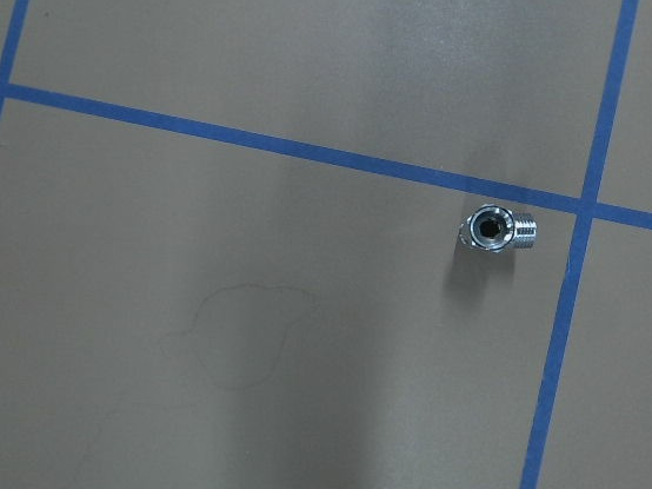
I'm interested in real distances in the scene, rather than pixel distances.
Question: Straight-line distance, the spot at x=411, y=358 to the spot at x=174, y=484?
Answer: 17.6 cm.

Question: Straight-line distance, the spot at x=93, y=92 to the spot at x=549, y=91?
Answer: 30.1 cm.

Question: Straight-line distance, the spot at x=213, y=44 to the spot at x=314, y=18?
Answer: 7.0 cm.

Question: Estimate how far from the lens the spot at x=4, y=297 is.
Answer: 37.5 cm.

